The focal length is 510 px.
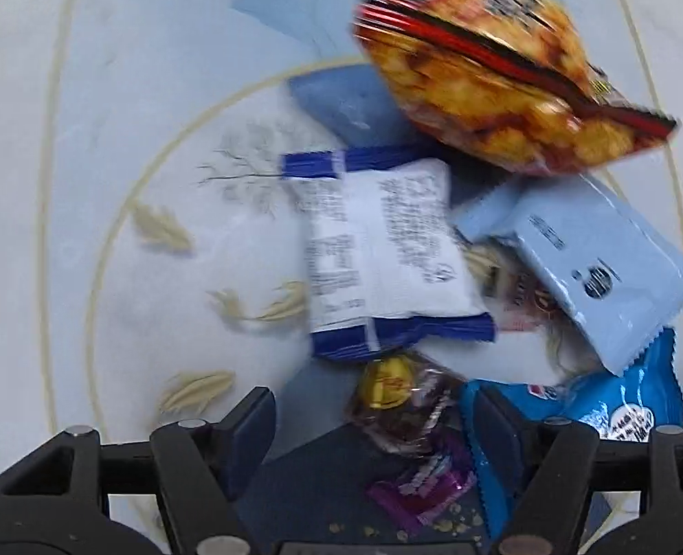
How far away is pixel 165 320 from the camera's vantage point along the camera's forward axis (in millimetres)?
198

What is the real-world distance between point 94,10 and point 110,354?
0.554ft

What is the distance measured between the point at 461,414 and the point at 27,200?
0.677ft

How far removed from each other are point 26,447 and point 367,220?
0.179 m

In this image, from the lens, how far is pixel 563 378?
0.644ft

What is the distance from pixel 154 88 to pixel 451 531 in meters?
0.228

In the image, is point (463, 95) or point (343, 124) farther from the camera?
point (343, 124)

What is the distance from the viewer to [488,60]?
0.138 metres

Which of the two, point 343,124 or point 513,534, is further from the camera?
point 343,124

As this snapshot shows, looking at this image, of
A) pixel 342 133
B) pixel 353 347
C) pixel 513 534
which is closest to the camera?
pixel 513 534

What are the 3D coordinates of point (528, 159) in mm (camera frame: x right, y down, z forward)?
(62, -40, 161)

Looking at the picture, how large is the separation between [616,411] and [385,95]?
155 millimetres

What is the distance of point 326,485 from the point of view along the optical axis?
0.192m

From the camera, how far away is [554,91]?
140 mm

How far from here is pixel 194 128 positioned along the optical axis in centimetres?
20.7

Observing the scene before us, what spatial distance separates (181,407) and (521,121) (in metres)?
0.162

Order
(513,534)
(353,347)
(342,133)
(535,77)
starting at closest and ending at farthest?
(513,534)
(535,77)
(353,347)
(342,133)

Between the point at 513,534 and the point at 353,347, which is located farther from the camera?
the point at 353,347

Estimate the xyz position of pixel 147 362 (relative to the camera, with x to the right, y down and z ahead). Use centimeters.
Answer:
(-7.8, 3.4, 19.7)

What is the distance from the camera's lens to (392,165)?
190 mm

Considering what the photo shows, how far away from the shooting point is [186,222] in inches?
7.99

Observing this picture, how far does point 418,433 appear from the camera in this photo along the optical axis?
180 mm

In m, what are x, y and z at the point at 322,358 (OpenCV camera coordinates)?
(-0.007, 0.031, 0.197)
